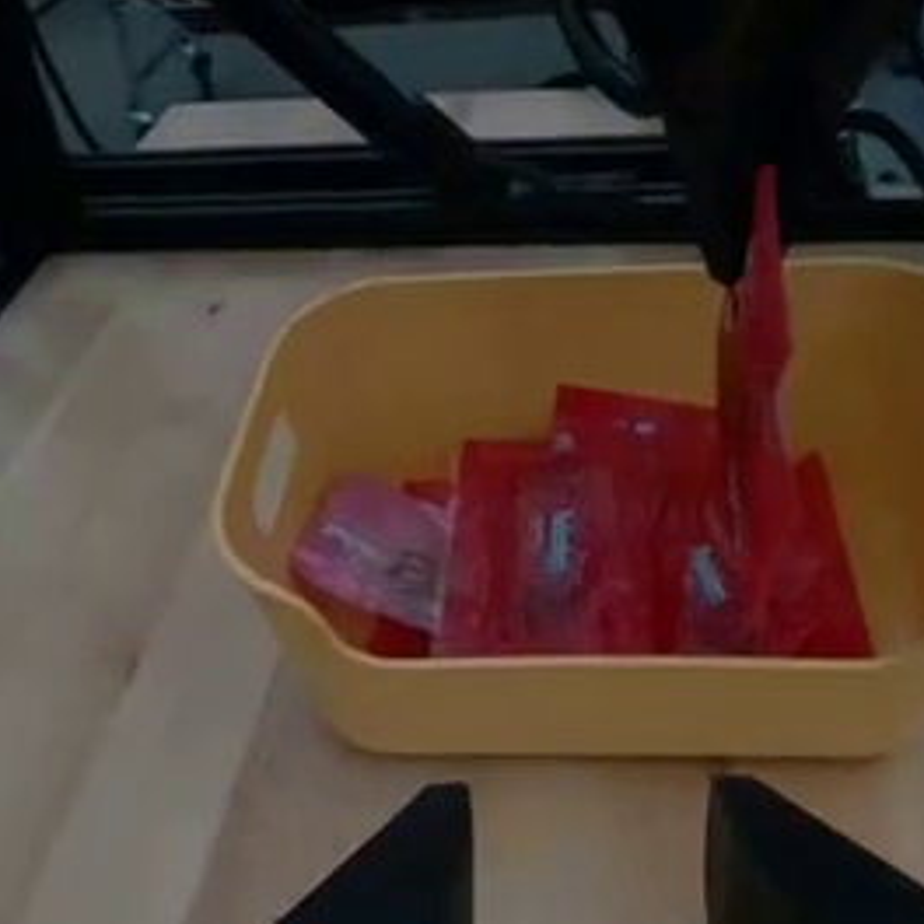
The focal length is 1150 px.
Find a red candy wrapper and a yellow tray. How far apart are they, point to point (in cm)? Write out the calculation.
Red candy wrapper: pixel (369, 544), depth ≈ 34.8 cm
Yellow tray: pixel (418, 365), depth ≈ 37.7 cm
Difference in the image plane ≈ 6.3 cm
Depth difference = 37.7 - 34.8 = 2.9 cm
Straight-line distance = √(difference in the image plane² + depth difference²) = √(6.3² + 2.9²) = 6.9 cm
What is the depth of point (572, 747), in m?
0.311
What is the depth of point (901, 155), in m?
0.496
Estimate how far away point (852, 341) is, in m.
0.356
